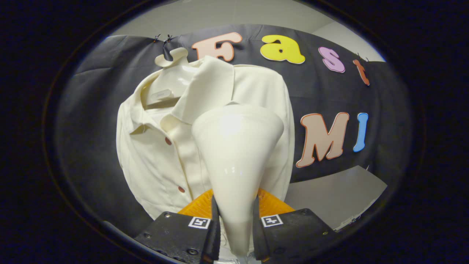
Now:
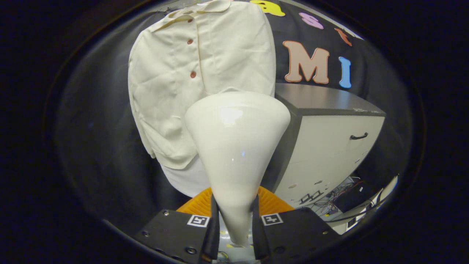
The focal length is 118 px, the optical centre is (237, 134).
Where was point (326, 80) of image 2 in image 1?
[340, 152]
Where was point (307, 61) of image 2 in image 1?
[324, 137]
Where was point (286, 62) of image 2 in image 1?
[301, 144]
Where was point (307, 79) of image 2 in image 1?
[320, 159]
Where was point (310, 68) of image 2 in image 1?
[326, 146]
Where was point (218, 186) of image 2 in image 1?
moved
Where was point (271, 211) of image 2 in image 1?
on the gripper
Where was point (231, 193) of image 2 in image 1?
moved
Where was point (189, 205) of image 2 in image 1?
on the gripper
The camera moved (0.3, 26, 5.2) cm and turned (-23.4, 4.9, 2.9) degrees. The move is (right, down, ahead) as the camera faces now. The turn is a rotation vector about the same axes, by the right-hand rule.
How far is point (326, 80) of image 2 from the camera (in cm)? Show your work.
Match in image 1: (340, 152)
Lens distortion: too large to triangulate
Depth ≈ 48.9 cm
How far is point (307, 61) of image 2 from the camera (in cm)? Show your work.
Match in image 1: (324, 137)
Lens distortion: too large to triangulate
Depth ≈ 42.3 cm
